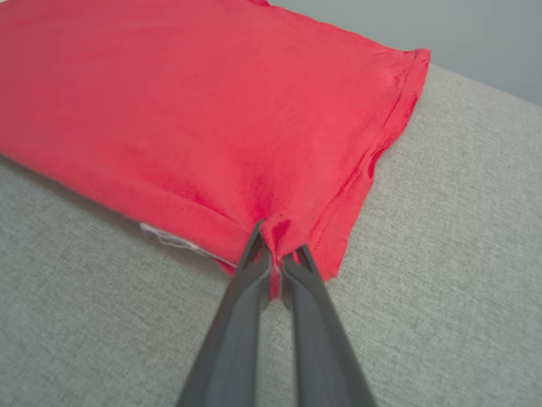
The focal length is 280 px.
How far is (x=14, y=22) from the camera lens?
22.5 centimetres

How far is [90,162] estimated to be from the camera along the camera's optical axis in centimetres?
16.1

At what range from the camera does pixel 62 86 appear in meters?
0.19

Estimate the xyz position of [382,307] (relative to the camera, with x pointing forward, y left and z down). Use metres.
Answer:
(0.148, -0.059, 0.055)

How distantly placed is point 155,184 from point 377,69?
189 mm

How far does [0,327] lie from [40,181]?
8.3 centimetres

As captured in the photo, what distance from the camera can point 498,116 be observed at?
0.24m

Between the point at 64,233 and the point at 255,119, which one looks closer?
the point at 64,233

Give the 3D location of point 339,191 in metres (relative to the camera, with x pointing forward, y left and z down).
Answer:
(0.162, -0.040, -0.007)

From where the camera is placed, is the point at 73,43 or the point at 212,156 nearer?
the point at 212,156

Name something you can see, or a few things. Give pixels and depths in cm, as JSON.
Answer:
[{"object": "bench", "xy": [470, 225], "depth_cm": 17.7}, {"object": "shirt", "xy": [176, 102], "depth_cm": 19.1}]

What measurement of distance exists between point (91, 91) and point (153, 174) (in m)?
0.09

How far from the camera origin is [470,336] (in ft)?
0.47

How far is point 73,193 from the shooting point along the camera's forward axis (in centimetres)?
16.1

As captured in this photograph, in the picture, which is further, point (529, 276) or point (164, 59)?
point (164, 59)

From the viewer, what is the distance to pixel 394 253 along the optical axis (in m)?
0.16

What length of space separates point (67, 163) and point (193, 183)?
0.256ft

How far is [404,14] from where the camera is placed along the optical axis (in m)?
0.41
